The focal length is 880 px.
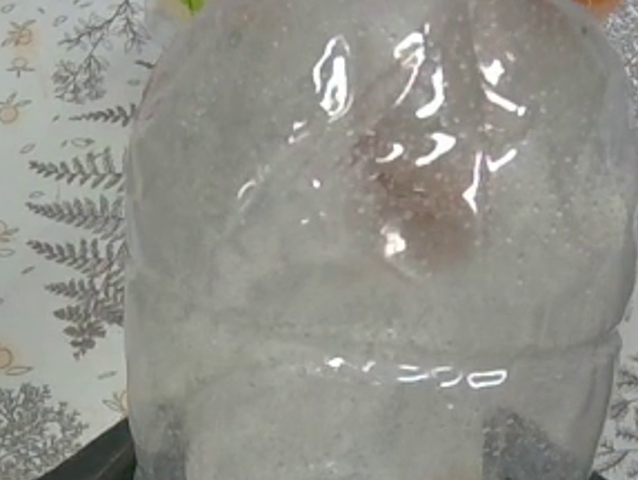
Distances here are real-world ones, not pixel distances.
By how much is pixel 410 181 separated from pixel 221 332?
2.3 centimetres

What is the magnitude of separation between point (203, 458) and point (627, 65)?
1.462 ft

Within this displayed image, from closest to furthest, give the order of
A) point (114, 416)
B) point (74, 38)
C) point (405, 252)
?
point (405, 252), point (114, 416), point (74, 38)

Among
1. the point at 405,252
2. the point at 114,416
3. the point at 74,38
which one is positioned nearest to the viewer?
the point at 405,252

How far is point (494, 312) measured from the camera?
79 mm

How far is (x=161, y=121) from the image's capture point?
89 mm

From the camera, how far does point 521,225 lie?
0.081 metres

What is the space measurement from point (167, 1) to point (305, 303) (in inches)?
12.99

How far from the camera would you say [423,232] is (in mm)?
78

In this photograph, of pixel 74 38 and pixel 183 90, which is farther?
pixel 74 38

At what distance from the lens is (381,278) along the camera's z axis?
78 millimetres

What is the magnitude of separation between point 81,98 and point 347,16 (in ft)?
1.099

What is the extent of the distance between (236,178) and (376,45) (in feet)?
0.058

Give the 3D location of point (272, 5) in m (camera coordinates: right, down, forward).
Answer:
(-0.004, -0.022, 0.086)

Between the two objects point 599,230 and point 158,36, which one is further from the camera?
point 158,36

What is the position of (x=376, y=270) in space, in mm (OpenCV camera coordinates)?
(5, 3, 78)

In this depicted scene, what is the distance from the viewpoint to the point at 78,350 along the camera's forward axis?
0.343 m

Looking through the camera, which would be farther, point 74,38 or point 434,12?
point 74,38

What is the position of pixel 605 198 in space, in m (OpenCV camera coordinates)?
(0.029, -0.004, 0.087)

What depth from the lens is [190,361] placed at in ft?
0.283

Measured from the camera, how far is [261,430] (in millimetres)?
83

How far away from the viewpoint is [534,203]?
3.22 inches

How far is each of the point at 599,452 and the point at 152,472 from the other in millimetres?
315
